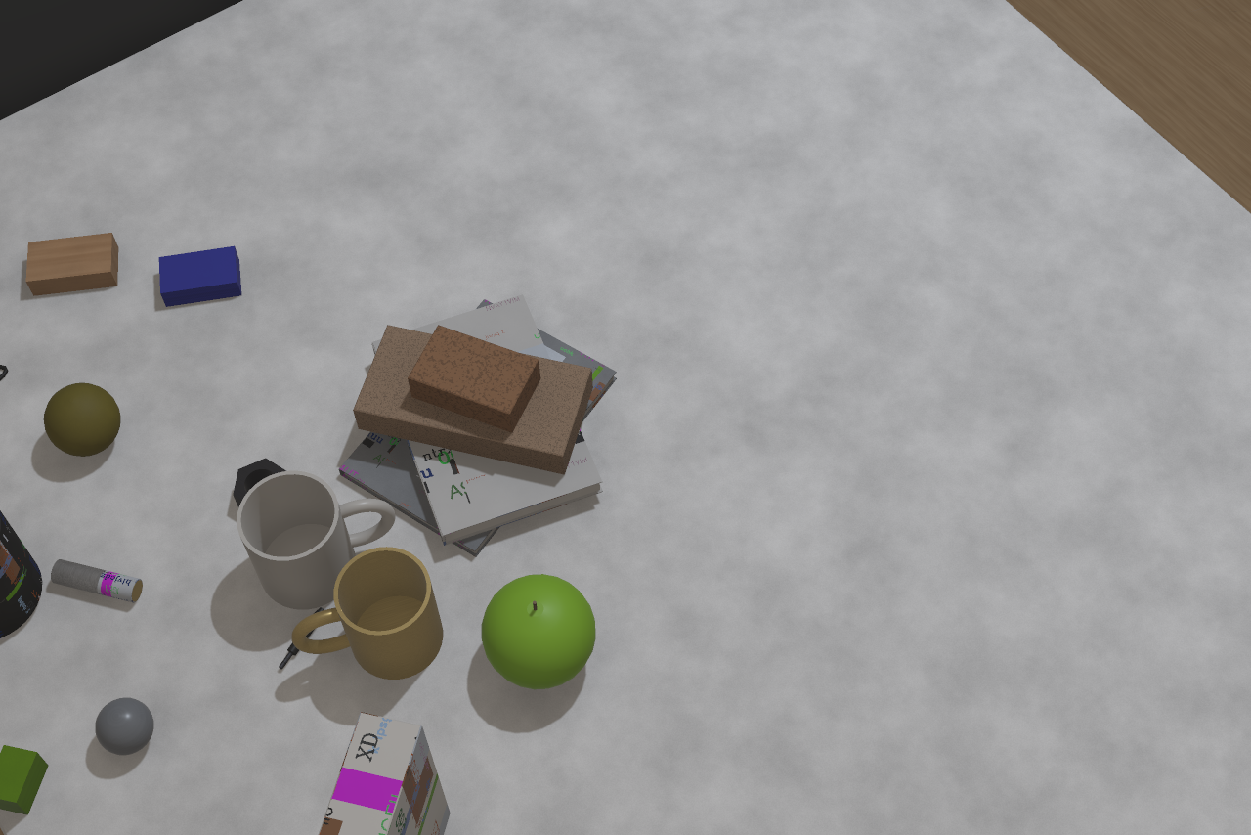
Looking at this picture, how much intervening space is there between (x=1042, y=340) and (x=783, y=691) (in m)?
0.372

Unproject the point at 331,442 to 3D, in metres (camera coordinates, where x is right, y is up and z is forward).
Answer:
(-0.230, -0.019, 1.368)

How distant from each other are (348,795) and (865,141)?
2.489 ft

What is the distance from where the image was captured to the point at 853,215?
1.473 metres

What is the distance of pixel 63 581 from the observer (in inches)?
50.95

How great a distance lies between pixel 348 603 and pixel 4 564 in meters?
0.241

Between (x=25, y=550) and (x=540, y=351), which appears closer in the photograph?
(x=25, y=550)

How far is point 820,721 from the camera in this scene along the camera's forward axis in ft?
4.067

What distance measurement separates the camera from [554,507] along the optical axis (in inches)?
52.00

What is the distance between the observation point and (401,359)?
1340 mm

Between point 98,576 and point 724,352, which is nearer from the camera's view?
point 98,576

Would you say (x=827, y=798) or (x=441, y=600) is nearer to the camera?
(x=827, y=798)

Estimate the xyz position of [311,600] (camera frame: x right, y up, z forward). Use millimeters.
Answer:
(-230, -134, 1282)

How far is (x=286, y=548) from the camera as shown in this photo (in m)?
1.315

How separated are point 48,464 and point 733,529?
0.535 meters

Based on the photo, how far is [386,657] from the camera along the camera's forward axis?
122.9 cm

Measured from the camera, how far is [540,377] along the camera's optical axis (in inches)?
52.31
